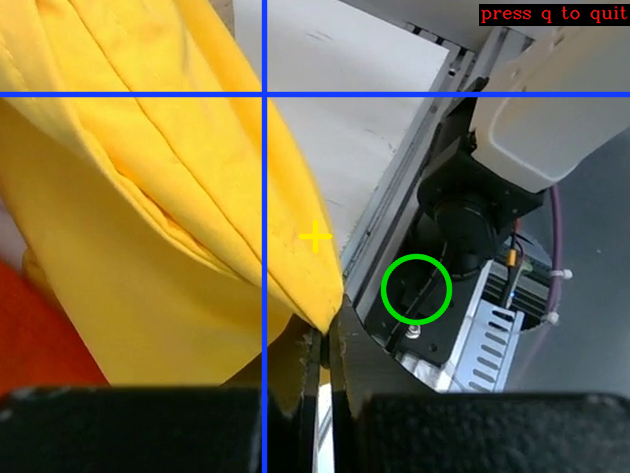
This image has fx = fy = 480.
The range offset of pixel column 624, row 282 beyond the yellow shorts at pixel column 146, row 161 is 290 mm.
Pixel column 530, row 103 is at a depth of 205 mm.
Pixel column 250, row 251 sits 118 mm from the camera.
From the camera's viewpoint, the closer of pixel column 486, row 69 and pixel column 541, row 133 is pixel column 541, row 133.
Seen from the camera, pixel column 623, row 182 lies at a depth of 462 mm.
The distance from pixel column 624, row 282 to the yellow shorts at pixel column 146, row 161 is 436 mm.
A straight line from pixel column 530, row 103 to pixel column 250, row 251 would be 154 mm long.
